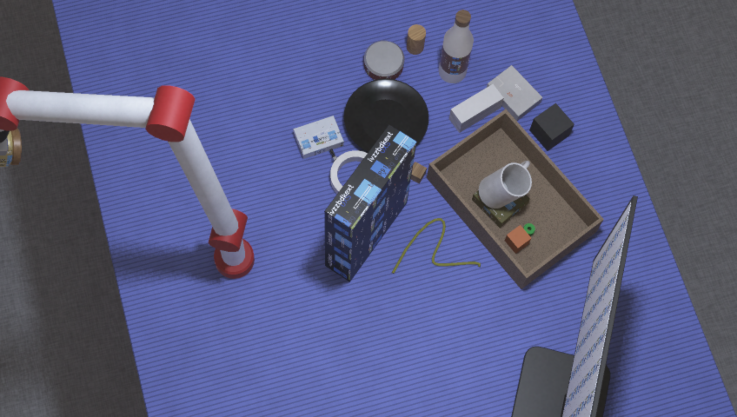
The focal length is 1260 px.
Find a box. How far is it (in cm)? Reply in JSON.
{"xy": [516, 93], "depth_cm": 261.3}
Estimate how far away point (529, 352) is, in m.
2.436
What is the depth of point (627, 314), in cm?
247.9
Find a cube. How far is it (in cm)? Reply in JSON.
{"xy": [418, 172], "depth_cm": 254.4}
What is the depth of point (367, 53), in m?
2.628
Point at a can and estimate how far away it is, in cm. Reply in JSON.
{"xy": [383, 60], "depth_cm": 262.4}
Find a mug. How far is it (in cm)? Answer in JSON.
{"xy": [506, 185], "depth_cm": 252.5}
